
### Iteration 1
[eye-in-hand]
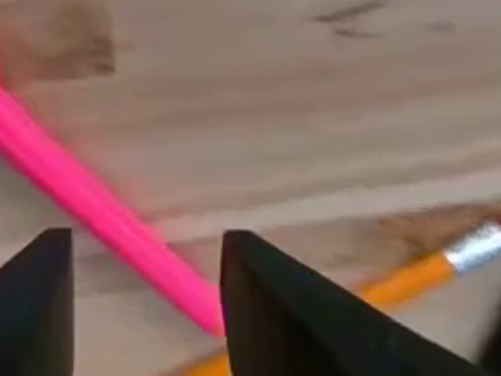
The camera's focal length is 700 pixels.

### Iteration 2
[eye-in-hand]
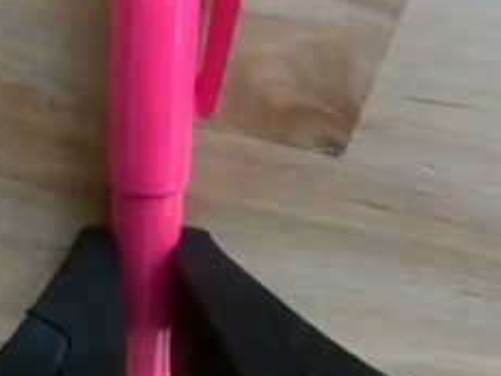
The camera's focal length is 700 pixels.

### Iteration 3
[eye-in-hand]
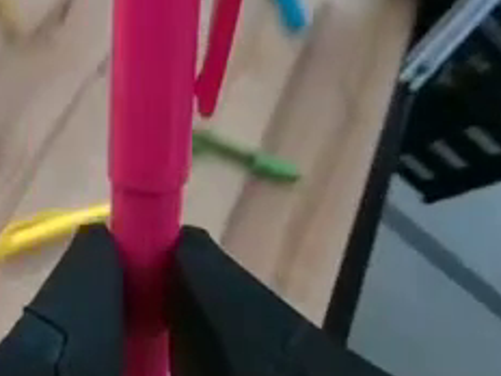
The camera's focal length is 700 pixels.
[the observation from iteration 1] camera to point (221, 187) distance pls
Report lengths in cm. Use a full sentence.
The z-distance from the camera to point (221, 187) is 16.7 cm.

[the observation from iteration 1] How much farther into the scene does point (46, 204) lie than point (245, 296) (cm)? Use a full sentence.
Point (46, 204) is more remote from the camera than point (245, 296) by 6.0 cm.

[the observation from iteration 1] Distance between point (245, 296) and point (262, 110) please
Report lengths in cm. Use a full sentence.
The estimated distance from point (262, 110) to point (245, 296) is 7.1 cm.

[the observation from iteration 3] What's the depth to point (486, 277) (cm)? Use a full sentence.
By my estimate, point (486, 277) is 215.9 cm from the camera.

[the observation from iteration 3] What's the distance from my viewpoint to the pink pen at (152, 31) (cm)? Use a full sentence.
The depth of the pink pen at (152, 31) is 8.6 cm.

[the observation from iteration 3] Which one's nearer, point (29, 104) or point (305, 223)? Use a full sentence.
Of point (305, 223) and point (29, 104), the one nearer the lens is point (29, 104).

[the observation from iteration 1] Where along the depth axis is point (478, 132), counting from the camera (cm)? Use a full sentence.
The depth of point (478, 132) is 17.8 cm.

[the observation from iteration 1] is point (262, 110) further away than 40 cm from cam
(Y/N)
N.

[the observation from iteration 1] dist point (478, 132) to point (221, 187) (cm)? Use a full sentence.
The segment joining point (478, 132) and point (221, 187) has a length of 6.1 cm.

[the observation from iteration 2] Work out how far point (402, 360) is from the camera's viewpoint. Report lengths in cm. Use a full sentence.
The camera's distance to point (402, 360) comes out to 12.7 cm.

